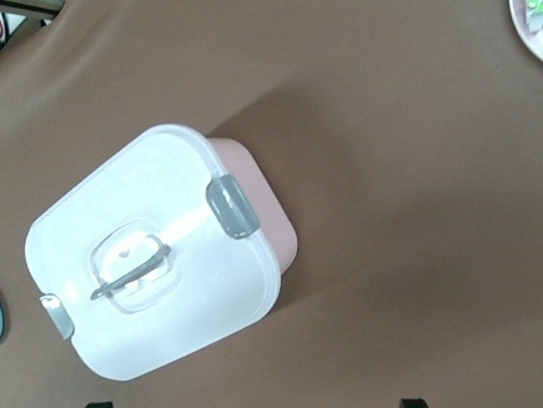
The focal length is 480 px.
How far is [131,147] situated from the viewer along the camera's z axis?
0.531 metres

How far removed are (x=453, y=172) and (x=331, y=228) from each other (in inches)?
6.52

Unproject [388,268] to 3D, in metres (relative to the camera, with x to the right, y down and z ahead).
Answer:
(0.148, 0.082, 0.602)

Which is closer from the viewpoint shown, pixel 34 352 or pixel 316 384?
pixel 316 384

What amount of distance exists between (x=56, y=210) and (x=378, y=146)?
39.6 cm

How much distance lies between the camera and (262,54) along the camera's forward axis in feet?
2.014

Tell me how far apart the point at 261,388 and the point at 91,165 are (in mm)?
430

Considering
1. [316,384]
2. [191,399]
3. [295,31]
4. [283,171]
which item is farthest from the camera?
[191,399]

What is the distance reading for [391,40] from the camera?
1.803 ft

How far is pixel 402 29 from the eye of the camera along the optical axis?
54.3cm

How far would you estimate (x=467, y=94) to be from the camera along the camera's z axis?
1.734 ft

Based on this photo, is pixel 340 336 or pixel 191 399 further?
pixel 191 399

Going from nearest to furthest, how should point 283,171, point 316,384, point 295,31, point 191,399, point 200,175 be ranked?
point 200,175 < point 295,31 < point 283,171 < point 316,384 < point 191,399

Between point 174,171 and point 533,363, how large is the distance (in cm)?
47.4

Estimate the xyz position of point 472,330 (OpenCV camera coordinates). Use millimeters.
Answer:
(247, 155, 574)

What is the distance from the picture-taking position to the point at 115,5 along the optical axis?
68.5 centimetres

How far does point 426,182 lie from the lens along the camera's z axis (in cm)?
56.4

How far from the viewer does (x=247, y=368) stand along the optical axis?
72.2cm

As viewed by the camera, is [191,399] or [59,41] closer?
[59,41]

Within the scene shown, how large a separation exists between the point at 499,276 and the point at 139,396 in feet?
2.045

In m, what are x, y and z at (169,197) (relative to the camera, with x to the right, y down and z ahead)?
(-0.110, -0.006, 0.525)

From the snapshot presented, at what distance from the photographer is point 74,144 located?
0.762 meters

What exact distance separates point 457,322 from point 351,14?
1.276 feet
